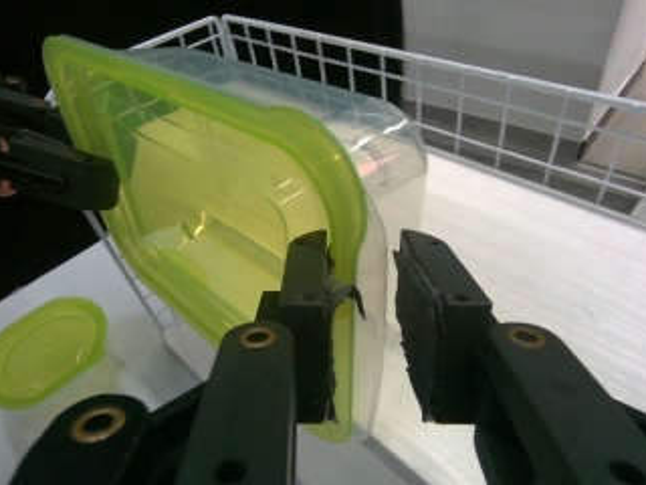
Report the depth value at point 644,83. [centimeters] 184.9 cm.
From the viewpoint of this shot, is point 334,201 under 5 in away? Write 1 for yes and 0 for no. 1
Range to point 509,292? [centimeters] 17.8 cm.
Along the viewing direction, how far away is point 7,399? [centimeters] 33.8 cm.
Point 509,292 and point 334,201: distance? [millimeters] 116 mm.
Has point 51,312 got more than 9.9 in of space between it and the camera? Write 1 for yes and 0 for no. 1
